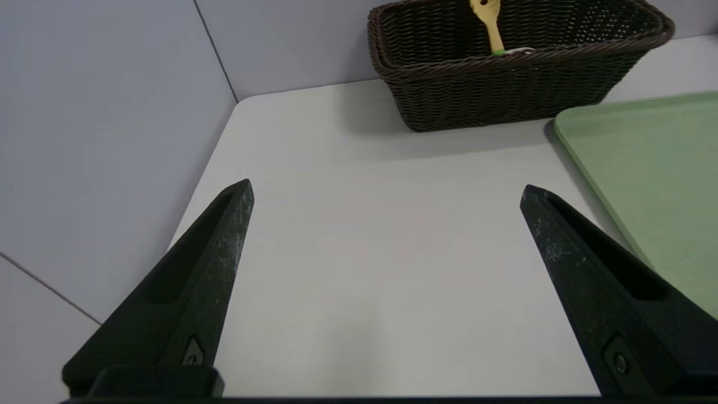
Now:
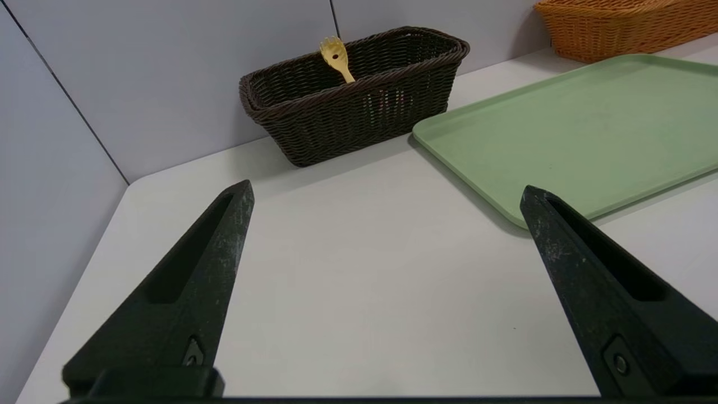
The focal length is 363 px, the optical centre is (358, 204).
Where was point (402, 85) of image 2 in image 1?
[564, 67]
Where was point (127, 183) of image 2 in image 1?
[235, 100]
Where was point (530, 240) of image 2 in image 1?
hidden
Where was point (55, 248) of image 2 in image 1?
[171, 167]
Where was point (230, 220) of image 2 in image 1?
on the gripper
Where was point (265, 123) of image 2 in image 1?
[391, 82]
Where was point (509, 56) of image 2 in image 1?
[709, 30]
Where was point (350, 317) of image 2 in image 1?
[446, 342]
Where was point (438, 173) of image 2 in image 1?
[575, 187]
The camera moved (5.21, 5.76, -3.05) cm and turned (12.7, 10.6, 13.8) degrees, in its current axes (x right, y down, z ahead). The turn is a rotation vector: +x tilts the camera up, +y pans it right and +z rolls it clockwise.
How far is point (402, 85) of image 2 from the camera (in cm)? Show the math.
Same point in image 1: (564, 67)
Lens distortion: small
Corrected for the turn = (564, 67) rotated by (-12.7, -10.6, -13.8) degrees = (450, 128)
Disparity in x = 450 - 402 = 48 px
Pixels from centre = 450 - 358 = 92 px
Depth = (focal length * move right - pixels from centre * move ahead) / disparity = (363 * 5.21 - 92 * (-3.05)) / 48 = (1891.23 - (-280.6)) / 48 = 2171.83 / 48 = 45.2 cm
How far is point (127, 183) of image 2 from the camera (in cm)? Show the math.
Same point in image 1: (235, 100)
Lens distortion: small
Corrected for the turn = (235, 100) rotated by (-12.7, -10.6, -13.8) degrees = (146, 219)
Disparity in y = 219 - 183 = 36 px
Pixels from centre = 219 - 204 = 15 px
Depth = (focal length * move down - pixels from centre * move ahead) / disparity = (363 * 5.76 - 15 * (-3.05)) / 36 = (2090.88 - (-45.75)) / 36 = 2136.63 / 36 = 59.4 cm
